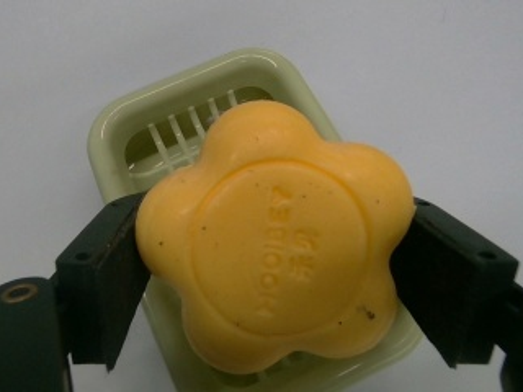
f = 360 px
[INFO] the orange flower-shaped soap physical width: 5 cm
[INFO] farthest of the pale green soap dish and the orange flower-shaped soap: the pale green soap dish
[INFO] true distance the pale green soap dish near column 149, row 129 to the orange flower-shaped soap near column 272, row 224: 9 cm
